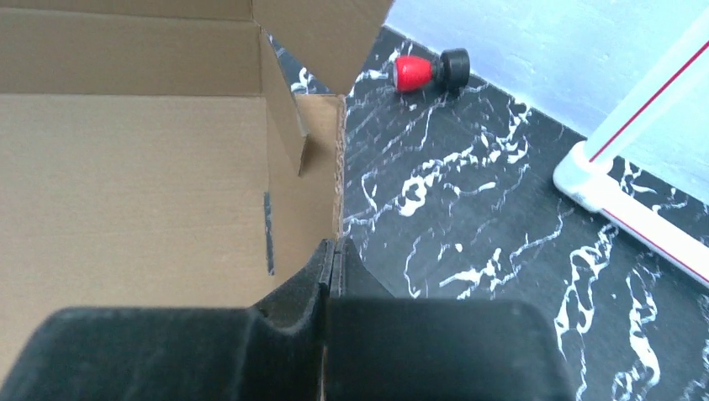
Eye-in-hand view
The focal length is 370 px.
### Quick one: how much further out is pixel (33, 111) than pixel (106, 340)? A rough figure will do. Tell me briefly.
By about 17 cm.

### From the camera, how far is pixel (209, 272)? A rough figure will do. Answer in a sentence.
Its depth is about 21 cm.

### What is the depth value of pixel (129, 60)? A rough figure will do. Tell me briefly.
About 19 cm.

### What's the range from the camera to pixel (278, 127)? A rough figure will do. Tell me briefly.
Maybe 21 cm.

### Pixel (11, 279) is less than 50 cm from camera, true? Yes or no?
Yes.

